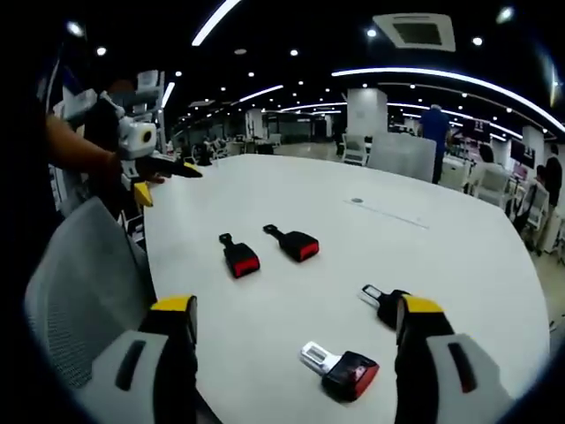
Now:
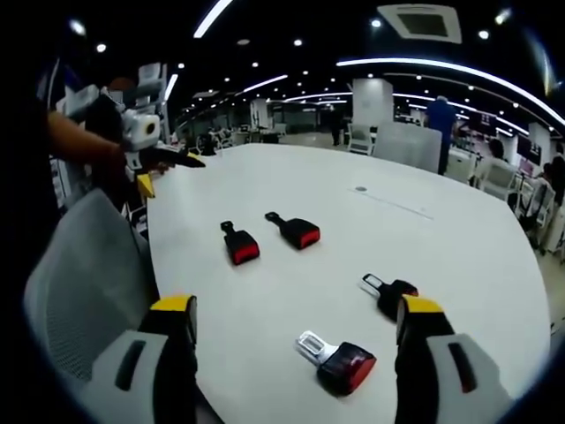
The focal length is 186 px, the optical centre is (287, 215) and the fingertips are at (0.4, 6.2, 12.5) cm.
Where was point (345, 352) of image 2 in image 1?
[349, 361]
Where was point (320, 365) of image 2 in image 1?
[325, 374]
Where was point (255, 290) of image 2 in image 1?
[256, 302]
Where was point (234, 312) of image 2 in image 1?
[236, 324]
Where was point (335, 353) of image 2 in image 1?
[339, 362]
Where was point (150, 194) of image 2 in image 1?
[148, 203]
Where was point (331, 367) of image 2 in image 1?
[336, 375]
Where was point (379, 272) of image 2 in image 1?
[378, 283]
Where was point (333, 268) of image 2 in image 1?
[332, 280]
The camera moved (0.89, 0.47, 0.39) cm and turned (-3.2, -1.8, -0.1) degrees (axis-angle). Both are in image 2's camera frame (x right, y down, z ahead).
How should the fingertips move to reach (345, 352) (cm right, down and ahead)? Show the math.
Match in image 1: (349, 361)
Lens distortion: too large to triangulate
Estimated depth ≈ 13.6 cm
Right of the camera ≈ 5.5 cm
Down from the camera ≈ 13.1 cm
Offset = (right, down, depth) − fingertips = (5.5, 13.1, 13.6) − (0.4, 6.2, 12.5) = (5.1, 6.9, 1.1) cm
Is that point where the fingertips would close? no
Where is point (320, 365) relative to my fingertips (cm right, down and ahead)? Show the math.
Match in image 1: (325, 374)
Lens distortion: too large to triangulate
Estimated depth ≈ 13.3 cm
Right of the camera ≈ 3.1 cm
Down from the camera ≈ 14.3 cm
Offset = (right, down, depth) − fingertips = (3.1, 14.3, 13.3) − (0.4, 6.2, 12.5) = (2.7, 8.1, 0.8) cm
Is that point where the fingertips would close? no
